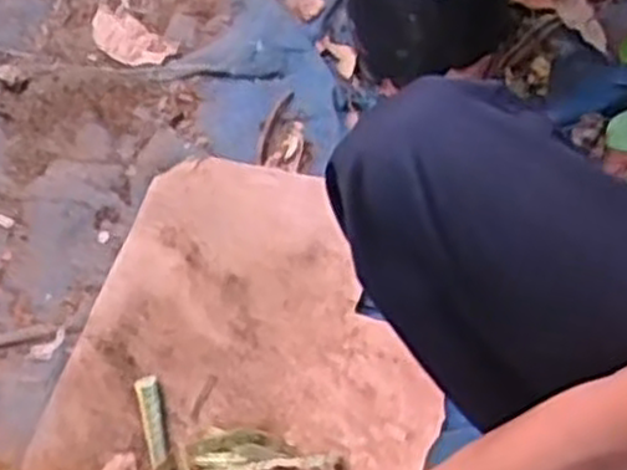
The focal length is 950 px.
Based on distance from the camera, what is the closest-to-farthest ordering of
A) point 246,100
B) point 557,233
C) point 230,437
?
point 557,233 → point 230,437 → point 246,100

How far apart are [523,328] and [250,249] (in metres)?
0.568

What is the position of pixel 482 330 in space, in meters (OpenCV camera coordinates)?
(0.086, 0.048, 0.482)

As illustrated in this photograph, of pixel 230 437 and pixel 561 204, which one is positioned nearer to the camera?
pixel 561 204

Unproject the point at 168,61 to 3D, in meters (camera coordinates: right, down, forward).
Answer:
(-0.182, -0.219, 1.218)

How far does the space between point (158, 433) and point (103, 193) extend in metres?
0.312

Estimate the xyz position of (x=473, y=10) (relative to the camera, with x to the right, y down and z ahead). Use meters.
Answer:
(0.176, -0.247, 1.048)

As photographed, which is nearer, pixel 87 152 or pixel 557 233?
pixel 557 233

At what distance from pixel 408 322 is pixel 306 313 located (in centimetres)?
48.8

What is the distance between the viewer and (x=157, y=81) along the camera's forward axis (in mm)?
1202

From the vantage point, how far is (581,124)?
103.5 centimetres

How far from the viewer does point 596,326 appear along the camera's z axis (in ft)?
1.542

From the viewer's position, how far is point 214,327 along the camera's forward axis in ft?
3.217

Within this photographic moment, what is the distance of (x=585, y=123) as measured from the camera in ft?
3.389

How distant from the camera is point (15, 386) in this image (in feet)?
3.243

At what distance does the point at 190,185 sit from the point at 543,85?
1.380 feet

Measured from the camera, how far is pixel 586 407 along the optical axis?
1.446 ft

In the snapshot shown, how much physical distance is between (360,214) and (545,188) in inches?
3.60

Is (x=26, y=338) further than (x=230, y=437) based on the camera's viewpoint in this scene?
Yes

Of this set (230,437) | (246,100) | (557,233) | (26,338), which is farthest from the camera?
(246,100)

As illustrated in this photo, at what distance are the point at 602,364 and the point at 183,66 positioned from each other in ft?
2.737

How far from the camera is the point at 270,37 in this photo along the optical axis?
3.831ft

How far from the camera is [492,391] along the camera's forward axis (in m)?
0.499
